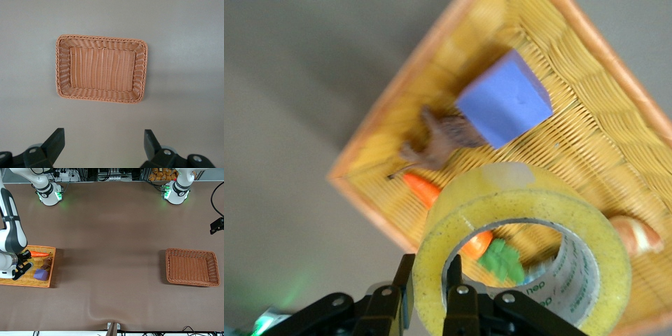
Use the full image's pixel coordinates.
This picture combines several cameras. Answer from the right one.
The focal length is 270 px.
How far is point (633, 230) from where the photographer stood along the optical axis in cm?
29.7

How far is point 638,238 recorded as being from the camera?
0.971 ft

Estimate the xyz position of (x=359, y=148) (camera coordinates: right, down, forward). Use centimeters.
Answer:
(-9.4, -2.1, 28.1)

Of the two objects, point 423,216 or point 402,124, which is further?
point 423,216

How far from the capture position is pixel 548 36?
23.1 cm

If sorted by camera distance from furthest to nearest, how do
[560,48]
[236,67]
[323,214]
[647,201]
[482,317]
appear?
[323,214], [236,67], [647,201], [560,48], [482,317]

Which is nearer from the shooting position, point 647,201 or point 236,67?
point 647,201

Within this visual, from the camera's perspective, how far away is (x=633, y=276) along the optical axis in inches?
13.49

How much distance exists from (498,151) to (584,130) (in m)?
0.095

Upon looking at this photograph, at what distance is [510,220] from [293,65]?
0.329 meters

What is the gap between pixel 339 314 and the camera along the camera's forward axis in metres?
0.103

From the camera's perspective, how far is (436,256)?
13.4 cm

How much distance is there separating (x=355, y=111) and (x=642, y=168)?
1.088ft

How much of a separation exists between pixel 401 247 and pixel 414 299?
28.7 centimetres

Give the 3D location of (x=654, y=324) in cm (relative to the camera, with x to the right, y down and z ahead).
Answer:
(23.6, 17.9, 31.0)

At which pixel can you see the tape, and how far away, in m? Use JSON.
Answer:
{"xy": [525, 210], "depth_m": 0.126}

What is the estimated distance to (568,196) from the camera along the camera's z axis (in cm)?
12.4

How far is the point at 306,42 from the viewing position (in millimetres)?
310
